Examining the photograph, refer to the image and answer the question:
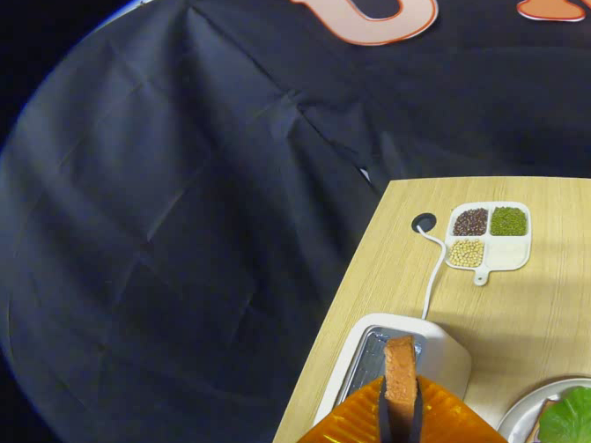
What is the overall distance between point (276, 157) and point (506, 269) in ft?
2.430

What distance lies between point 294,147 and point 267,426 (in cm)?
110.6

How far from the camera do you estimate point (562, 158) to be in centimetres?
44.4

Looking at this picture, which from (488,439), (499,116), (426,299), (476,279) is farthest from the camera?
(499,116)

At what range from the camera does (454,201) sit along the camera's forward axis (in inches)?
22.02

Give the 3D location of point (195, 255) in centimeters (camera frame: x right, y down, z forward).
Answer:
(-29.9, 10.0, 81.6)

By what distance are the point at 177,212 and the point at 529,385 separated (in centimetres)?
90.4

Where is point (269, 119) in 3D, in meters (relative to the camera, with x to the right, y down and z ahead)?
(-0.105, -0.359, 0.854)

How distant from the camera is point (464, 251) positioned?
44.1 cm

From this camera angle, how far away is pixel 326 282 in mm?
1053

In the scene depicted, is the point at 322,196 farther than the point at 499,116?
Yes

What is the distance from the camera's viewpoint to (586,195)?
34.1 centimetres

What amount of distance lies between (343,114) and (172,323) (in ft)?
2.801

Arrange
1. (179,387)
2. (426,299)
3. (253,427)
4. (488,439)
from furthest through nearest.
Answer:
(253,427)
(179,387)
(426,299)
(488,439)

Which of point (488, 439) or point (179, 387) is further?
point (179, 387)

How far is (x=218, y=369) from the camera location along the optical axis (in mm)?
788

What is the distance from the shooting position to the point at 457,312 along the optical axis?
0.388 meters

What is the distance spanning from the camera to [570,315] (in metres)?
0.249

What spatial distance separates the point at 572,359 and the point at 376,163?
2.839ft

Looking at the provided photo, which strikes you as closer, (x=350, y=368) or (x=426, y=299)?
(x=350, y=368)

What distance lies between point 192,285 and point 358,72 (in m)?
0.793

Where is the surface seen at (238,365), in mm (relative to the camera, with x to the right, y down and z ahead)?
(-226, 508, 826)

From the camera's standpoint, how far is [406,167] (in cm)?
91.6
